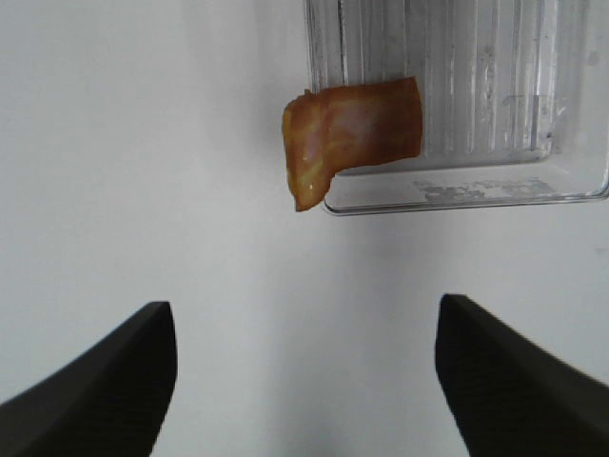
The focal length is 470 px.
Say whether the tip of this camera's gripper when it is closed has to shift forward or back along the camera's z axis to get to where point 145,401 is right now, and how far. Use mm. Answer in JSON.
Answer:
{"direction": "back", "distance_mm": 21}

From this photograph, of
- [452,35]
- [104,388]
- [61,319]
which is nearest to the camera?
[104,388]

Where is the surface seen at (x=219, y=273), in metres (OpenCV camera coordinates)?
(-0.050, 0.040, 0.284)

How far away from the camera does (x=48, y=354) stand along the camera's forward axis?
11.95 inches

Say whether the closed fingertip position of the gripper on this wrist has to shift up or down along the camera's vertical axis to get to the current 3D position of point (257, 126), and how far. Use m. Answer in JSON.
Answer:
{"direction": "up", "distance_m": 0.076}

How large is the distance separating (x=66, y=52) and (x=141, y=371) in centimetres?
21.2

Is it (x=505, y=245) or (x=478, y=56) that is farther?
(x=505, y=245)

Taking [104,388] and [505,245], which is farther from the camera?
[505,245]

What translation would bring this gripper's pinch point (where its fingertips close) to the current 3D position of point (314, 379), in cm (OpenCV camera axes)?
(0.8, 7.9, 18.3)

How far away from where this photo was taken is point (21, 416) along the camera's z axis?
0.231ft

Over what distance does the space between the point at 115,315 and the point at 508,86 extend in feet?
0.86

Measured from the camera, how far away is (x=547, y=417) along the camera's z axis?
72mm

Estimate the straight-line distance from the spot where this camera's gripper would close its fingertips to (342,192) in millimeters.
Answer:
153

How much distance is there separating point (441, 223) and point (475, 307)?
0.17 meters

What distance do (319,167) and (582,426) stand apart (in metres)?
0.14

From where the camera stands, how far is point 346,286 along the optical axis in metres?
0.28

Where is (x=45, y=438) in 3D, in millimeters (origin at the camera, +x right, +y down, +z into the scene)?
(-35, 31, 64)

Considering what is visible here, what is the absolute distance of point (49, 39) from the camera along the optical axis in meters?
0.25

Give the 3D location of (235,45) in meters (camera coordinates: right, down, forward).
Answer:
(-0.035, -0.085, 0.246)

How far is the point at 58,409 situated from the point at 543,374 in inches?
3.10

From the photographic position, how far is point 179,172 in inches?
10.48

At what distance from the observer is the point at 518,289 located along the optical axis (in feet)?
0.92

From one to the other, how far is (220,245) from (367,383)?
130mm

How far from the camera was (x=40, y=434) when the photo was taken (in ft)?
0.21

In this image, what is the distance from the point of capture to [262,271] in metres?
0.28

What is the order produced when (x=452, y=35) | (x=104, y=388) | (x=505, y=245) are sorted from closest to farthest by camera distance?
(x=104, y=388), (x=452, y=35), (x=505, y=245)

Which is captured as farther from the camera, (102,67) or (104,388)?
(102,67)
